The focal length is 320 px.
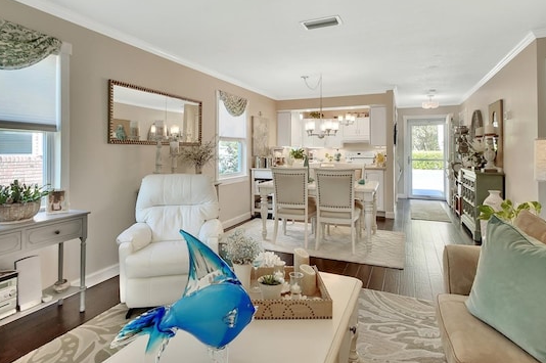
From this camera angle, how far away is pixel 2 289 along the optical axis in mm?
2167

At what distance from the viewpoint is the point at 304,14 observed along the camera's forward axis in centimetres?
292

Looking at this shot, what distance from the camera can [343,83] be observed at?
18.7 ft

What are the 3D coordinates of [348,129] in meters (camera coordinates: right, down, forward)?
(1.71, -1.19, 7.37)

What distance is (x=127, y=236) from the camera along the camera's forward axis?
2.48m

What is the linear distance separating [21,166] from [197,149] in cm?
205

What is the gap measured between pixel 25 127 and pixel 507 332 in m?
3.32

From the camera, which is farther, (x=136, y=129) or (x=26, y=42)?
(x=136, y=129)

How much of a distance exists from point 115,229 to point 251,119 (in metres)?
3.52

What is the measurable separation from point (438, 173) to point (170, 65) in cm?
775

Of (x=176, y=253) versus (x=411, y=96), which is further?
(x=411, y=96)

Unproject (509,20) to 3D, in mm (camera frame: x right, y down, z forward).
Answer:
(2280, -1545, 3165)

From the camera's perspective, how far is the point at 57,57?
2723 millimetres

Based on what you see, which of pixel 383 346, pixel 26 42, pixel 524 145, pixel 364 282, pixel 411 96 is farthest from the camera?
pixel 411 96

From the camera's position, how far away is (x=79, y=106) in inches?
114

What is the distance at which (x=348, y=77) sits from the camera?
524 cm

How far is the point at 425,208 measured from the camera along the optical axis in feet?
24.3

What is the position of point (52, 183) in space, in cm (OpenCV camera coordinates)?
(-192, 2, 273)

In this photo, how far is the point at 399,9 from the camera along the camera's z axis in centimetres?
285

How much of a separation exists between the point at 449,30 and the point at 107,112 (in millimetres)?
3572

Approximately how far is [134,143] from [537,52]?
174 inches

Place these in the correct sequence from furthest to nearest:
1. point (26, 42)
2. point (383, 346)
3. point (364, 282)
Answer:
1. point (364, 282)
2. point (26, 42)
3. point (383, 346)

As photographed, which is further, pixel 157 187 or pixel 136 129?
pixel 136 129
